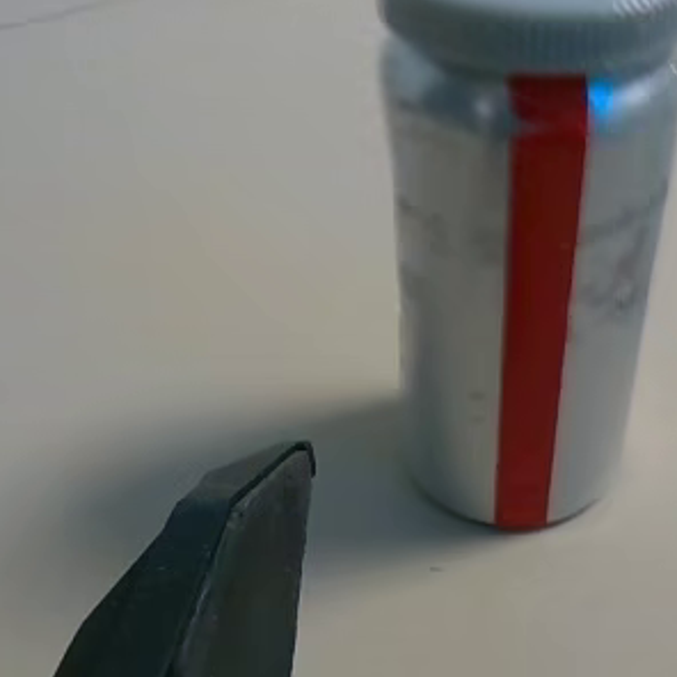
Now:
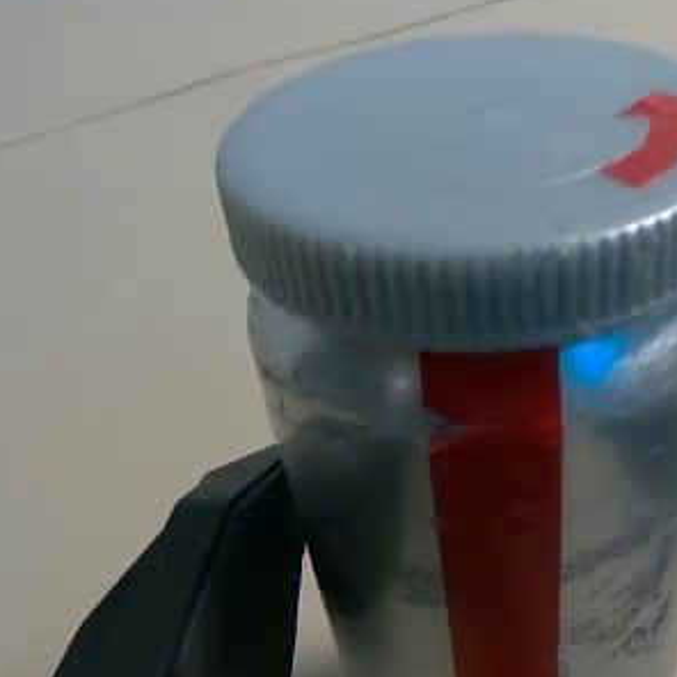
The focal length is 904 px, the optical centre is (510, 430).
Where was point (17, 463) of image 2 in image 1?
[96, 271]
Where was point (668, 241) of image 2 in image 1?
[657, 15]
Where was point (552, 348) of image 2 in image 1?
[584, 78]
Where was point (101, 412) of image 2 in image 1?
[163, 238]
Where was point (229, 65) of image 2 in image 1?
out of view
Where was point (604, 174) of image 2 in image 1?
out of view
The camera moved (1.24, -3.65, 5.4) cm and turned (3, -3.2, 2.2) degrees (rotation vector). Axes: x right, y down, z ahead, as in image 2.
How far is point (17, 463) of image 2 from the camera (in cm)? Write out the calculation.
Match in image 1: (96, 271)
Lens distortion: too large to triangulate
Depth by eye ≈ 22.0 cm
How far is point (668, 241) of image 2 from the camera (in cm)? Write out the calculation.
Match in image 1: (657, 15)
Lens distortion: small
Without the rotation = (657, 15) rotated by (-3, 3.2, -2.2) degrees = (690, 61)
Shift in y = 61 - 241 = -180 px
Pixels from centre = 61 - 430 = -369 px
Depth = (focal length · move down - pixels from centre · move ahead) / shift = (904 · (-3.65) - (-369) · 5.4) / (-180) = (-3299.6 - (-1992.6)) / (-180) = -1307 / (-180) = 7.3 cm
